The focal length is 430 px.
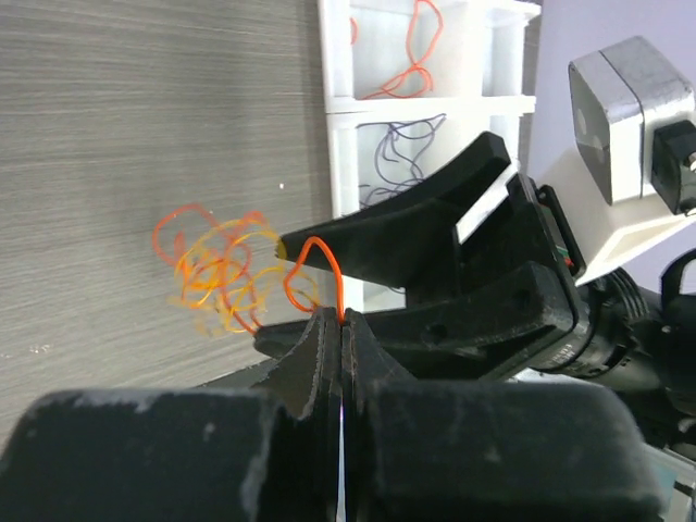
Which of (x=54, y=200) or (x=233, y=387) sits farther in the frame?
(x=233, y=387)

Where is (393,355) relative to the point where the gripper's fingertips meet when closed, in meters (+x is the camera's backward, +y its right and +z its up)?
(-0.025, 0.021, -0.019)

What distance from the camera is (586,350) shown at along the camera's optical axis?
0.190 metres

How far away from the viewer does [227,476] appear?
30 millimetres

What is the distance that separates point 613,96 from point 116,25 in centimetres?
34.8

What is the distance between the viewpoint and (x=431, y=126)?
0.536 m

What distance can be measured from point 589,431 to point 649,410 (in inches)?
9.70

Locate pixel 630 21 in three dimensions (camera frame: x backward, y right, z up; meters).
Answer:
(-0.649, 0.432, 0.372)

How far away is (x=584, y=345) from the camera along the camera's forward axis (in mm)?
190

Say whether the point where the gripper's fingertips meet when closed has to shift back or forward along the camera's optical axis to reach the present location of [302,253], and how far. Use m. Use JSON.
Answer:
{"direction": "forward", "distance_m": 0.069}

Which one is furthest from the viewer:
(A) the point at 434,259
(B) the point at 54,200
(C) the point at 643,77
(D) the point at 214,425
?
(B) the point at 54,200

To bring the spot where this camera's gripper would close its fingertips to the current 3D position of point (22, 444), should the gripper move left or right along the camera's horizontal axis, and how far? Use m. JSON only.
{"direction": "left", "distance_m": 0.021}

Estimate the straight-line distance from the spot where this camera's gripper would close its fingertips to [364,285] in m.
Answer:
0.398

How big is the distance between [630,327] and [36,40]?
0.406 m

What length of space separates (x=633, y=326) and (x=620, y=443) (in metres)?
0.195

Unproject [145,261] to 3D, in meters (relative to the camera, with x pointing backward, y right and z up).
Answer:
(-0.373, -0.179, 0.002)

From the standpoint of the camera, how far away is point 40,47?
0.297 m

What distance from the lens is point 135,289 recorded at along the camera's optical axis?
14.66 inches

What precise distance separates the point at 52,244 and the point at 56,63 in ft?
0.434

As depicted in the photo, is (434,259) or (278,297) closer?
(434,259)

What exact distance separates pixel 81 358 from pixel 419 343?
322 mm

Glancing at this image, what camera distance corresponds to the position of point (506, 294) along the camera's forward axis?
0.487ft

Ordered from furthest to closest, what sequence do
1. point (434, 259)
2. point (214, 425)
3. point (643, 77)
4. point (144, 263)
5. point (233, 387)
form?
point (233, 387), point (144, 263), point (434, 259), point (643, 77), point (214, 425)

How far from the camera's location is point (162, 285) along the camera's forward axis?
0.387 m

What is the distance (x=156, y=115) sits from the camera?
35.4cm

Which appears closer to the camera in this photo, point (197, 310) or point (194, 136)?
point (194, 136)

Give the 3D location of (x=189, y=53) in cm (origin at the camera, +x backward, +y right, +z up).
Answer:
(-36.2, -13.6, 17.9)
